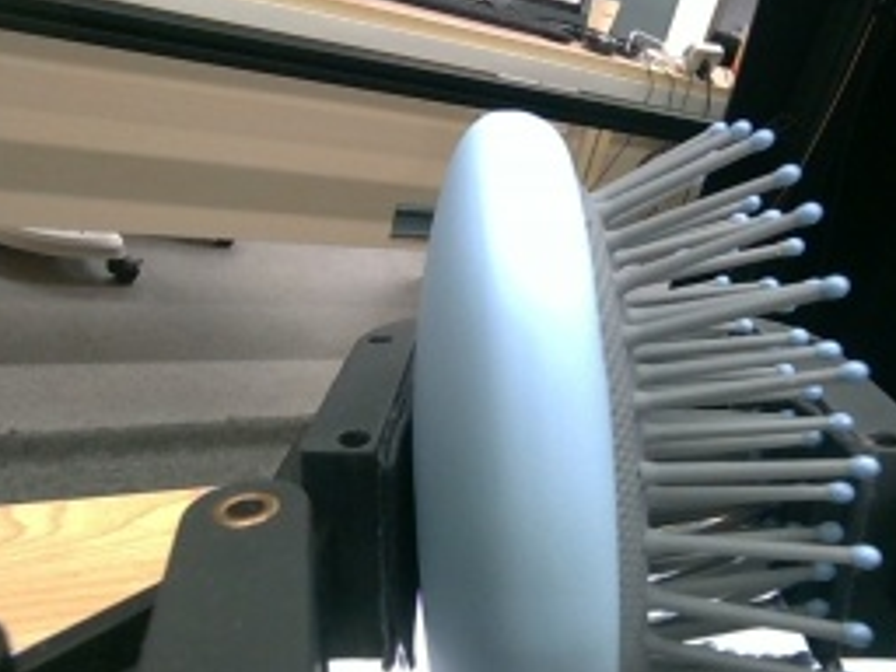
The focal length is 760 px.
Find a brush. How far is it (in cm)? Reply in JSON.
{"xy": [561, 299], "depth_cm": 7.2}
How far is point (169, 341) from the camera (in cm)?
152.5
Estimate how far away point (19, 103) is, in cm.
104.5
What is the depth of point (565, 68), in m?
1.313
